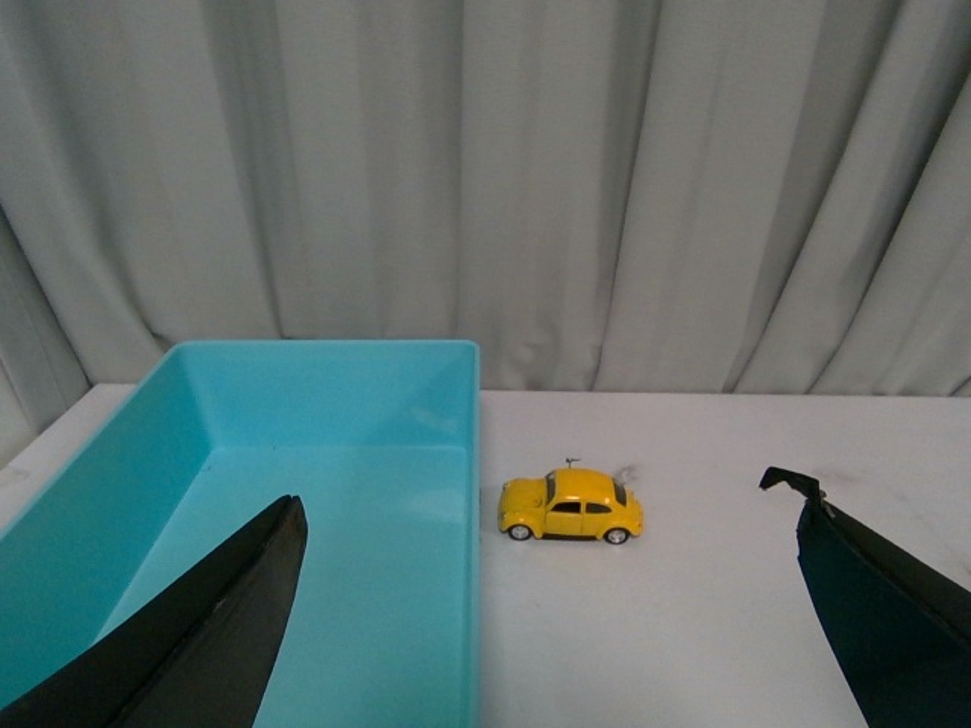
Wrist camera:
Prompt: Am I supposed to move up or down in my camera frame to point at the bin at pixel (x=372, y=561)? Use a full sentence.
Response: For the fingers to point right at the bin at pixel (x=372, y=561), the wrist-cam view says move down.

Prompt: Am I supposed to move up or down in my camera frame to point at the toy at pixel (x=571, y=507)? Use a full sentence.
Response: For the fingers to point right at the toy at pixel (x=571, y=507), the wrist-cam view says move down.

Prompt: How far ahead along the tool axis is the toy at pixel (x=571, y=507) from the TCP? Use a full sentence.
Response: To be level with the toy at pixel (x=571, y=507), the gripper must still advance 0.244 m.

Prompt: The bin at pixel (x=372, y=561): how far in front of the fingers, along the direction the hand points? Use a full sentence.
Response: Ignoring sideways offset, the bin at pixel (x=372, y=561) is ahead of the fingertips along the gripper's axis by 0.222 m.

